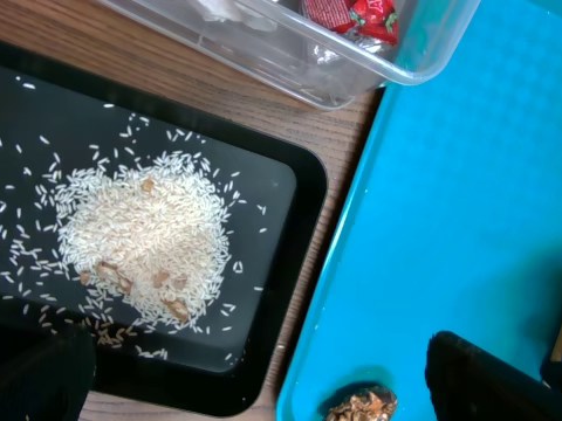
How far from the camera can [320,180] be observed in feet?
0.834

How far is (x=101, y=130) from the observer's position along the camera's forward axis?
25.0cm

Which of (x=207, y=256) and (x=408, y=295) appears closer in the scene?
(x=207, y=256)

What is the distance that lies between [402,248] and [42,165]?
0.880 ft

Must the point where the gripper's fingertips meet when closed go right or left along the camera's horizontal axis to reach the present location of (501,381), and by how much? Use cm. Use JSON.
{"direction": "right", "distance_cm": 4.5}

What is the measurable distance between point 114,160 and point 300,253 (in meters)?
0.143

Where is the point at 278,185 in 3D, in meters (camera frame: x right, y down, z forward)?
(-0.003, -0.018, 0.279)

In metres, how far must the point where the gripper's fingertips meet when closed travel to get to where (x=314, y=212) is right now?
0.171

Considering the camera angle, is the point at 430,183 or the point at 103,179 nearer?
the point at 103,179

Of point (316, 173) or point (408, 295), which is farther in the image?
point (408, 295)

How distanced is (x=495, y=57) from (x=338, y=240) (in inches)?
7.54

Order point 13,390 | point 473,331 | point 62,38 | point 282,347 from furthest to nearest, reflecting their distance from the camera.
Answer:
point 473,331 → point 282,347 → point 62,38 → point 13,390

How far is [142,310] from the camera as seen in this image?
0.266 m

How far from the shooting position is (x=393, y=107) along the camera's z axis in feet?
0.959

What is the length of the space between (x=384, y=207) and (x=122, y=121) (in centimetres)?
20.2

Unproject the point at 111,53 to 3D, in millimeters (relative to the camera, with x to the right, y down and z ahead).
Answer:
(-115, -107, 251)

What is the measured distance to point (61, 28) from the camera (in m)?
0.243

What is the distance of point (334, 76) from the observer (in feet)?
0.869

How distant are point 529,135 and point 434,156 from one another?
3.41 inches

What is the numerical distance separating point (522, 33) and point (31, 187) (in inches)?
15.19

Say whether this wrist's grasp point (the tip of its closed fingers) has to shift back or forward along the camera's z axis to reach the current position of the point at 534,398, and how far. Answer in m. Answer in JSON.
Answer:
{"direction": "back", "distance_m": 0.031}

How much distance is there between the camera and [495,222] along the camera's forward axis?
32.0cm

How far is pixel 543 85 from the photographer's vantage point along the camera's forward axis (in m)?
0.318

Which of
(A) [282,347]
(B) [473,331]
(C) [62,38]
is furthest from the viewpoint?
(B) [473,331]

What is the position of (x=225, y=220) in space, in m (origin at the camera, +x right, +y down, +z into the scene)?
(-0.040, 0.007, 0.272)

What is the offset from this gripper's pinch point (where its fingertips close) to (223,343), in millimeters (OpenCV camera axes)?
(-38, 65, 186)

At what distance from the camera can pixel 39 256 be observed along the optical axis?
0.249m
